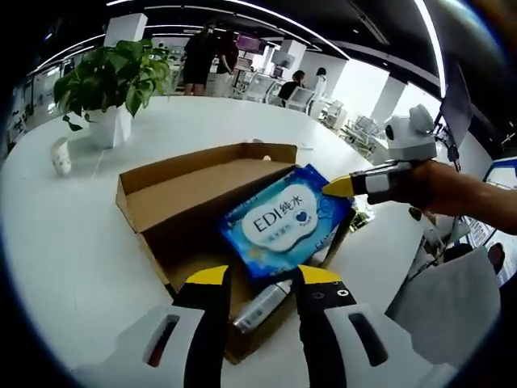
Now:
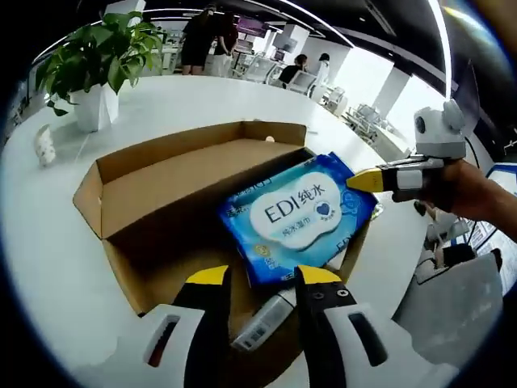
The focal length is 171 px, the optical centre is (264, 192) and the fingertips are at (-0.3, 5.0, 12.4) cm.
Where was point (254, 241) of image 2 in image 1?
[246, 247]
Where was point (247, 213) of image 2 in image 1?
[240, 226]
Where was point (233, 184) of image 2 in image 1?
[229, 200]
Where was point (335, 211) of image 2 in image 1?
[312, 217]
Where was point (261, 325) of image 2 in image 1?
[259, 307]
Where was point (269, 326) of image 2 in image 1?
[266, 308]
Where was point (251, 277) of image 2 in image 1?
[247, 274]
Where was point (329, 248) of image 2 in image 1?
[309, 248]
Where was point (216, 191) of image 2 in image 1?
[216, 206]
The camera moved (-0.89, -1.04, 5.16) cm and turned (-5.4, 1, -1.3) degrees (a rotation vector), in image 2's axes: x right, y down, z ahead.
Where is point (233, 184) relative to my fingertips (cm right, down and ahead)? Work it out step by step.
Match in image 1: (229, 200)
Lens distortion: small
With the camera's turn undone = (229, 200) rotated by (5.4, -1, 1.3) degrees = (226, 183)
Shift in x = 226 − 233 = -7 px, too small to triangulate
Depth by eye ≈ 18.3 cm
Right of the camera = (x − centre x) × depth / focal length = (233 − 264) × 18.3 / 171 = -3.3 cm
Down from the camera = (y − centre y) × depth / focal length = (184 − 192) × 18.3 / 171 = -0.9 cm
Offset = (right, down, depth) − fingertips = (-3.3, -0.9, 18.3) − (-0.3, 5.0, 12.4) = (-3.0, -5.9, 5.9) cm
Would the fingertips close on that exact spot? no
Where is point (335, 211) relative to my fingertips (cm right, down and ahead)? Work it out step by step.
Match in image 1: (312, 217)
Lens distortion: too large to triangulate
Depth by eye ≈ 17.5 cm
Right of the camera ≈ 7.8 cm
Down from the camera ≈ 2.0 cm
Offset = (right, down, depth) − fingertips = (7.8, 2.0, 17.5) − (-0.3, 5.0, 12.4) = (8.1, -3.0, 5.1) cm
Would the fingertips close on that exact spot? no
